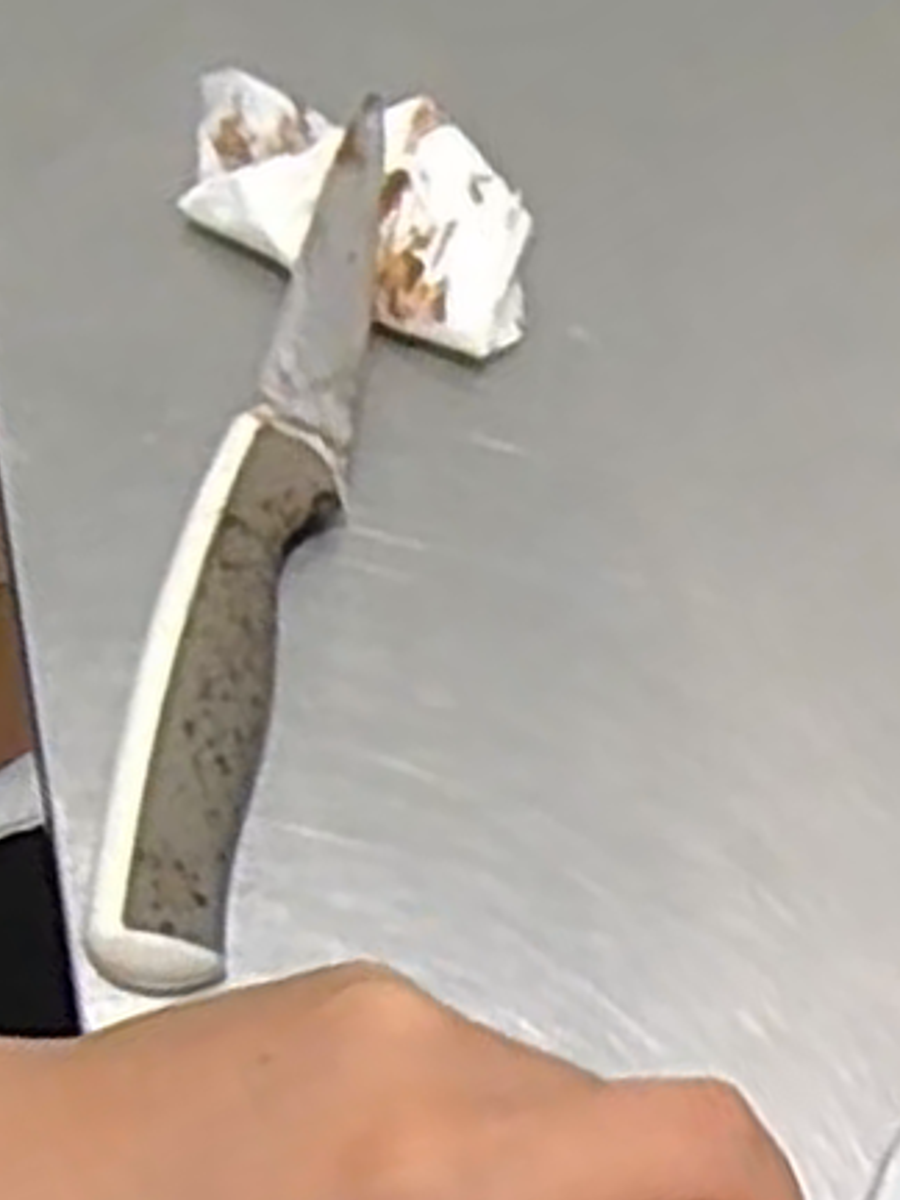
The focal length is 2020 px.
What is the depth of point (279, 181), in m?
0.413
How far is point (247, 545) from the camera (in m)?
0.384
